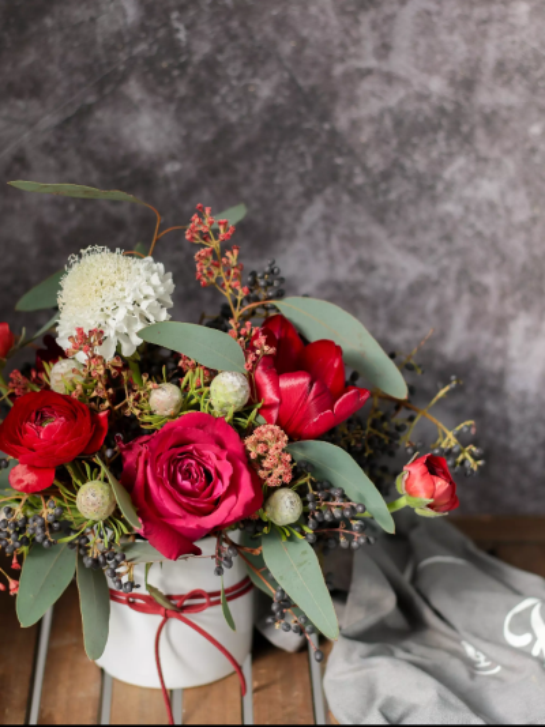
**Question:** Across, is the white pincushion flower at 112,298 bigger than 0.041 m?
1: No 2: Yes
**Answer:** 2

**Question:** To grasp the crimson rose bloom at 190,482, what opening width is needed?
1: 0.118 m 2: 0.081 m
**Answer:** 2

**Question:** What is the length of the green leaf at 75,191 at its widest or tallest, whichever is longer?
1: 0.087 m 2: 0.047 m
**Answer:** 1

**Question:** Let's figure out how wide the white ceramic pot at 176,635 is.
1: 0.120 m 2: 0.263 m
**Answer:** 1

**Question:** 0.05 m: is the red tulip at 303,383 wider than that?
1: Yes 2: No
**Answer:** 1

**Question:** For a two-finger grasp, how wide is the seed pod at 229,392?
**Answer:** 0.024 m.

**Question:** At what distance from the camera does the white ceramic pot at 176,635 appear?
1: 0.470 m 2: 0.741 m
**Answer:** 2

